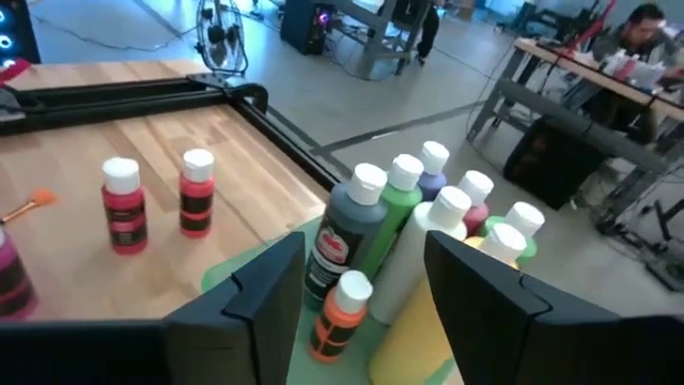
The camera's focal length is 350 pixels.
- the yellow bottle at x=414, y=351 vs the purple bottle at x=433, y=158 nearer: The yellow bottle
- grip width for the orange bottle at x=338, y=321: 31 millimetres
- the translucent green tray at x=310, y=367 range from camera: 312 millimetres
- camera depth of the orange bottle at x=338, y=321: 274 millimetres
